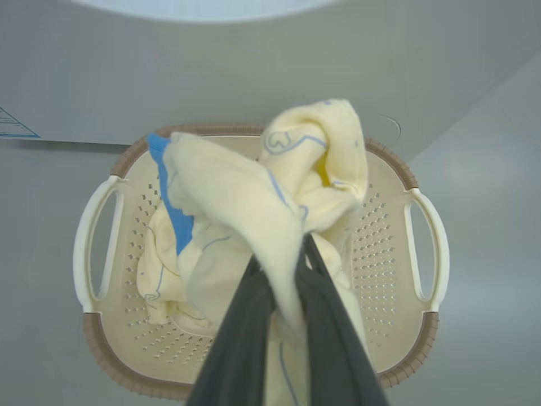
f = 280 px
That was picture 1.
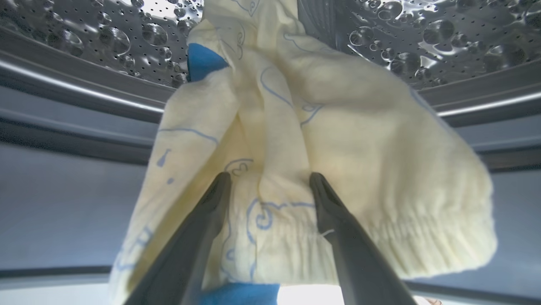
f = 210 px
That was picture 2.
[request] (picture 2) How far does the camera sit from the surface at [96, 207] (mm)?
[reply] 95 millimetres
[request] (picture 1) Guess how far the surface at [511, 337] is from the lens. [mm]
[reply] 416 millimetres
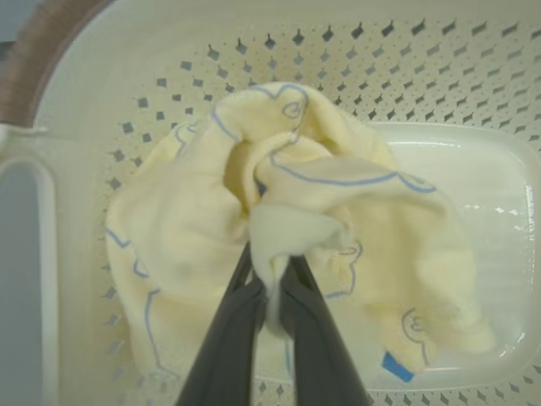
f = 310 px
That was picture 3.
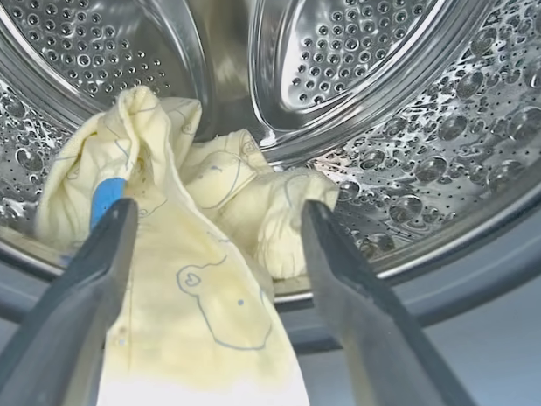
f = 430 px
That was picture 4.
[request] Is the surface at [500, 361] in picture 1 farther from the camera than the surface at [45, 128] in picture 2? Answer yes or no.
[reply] yes
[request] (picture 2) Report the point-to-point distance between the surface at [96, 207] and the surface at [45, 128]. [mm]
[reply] 41 millimetres
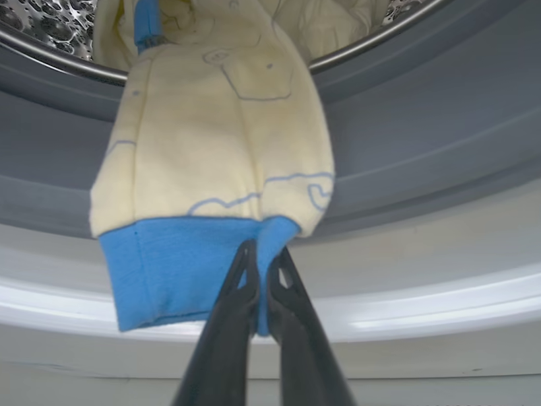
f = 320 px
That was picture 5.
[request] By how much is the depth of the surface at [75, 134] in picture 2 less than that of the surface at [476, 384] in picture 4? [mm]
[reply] 73 millimetres
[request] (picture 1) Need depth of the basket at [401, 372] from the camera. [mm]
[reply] 209 millimetres
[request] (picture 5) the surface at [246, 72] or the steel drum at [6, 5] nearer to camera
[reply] the surface at [246, 72]
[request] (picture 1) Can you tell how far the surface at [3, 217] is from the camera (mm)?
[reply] 374 millimetres
